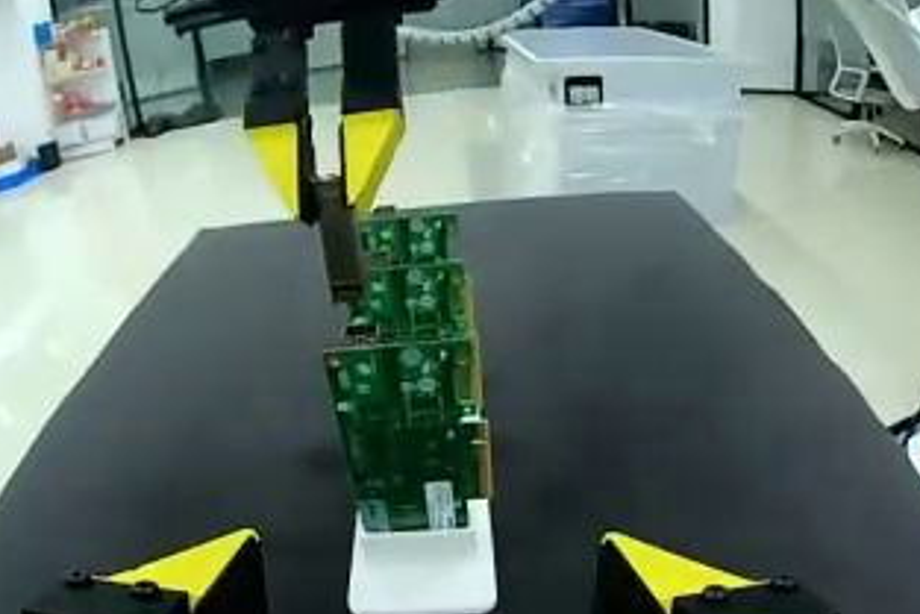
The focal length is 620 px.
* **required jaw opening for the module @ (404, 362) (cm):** 7
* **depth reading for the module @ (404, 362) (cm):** 26
